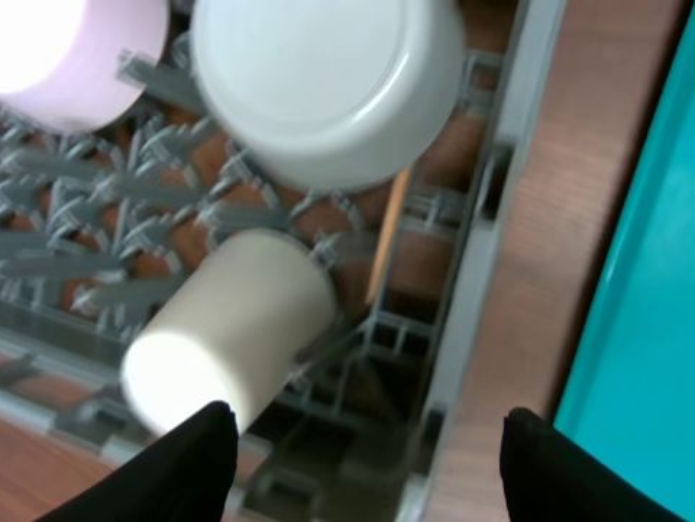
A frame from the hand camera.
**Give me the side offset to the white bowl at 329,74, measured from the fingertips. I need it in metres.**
0.015m left

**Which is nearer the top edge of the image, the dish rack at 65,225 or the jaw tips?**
the dish rack at 65,225

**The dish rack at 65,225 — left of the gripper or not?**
yes

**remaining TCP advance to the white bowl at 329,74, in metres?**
0.116m

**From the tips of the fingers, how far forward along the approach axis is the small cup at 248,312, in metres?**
0.107m

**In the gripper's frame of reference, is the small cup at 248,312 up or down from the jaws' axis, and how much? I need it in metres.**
0.039m down

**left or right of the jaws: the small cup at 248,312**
left

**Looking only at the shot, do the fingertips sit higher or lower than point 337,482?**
higher

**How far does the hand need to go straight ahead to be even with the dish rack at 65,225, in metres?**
0.212m

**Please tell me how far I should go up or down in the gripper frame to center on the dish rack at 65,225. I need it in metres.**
0.039m down

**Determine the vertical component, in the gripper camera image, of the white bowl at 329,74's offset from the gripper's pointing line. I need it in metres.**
0.058m up

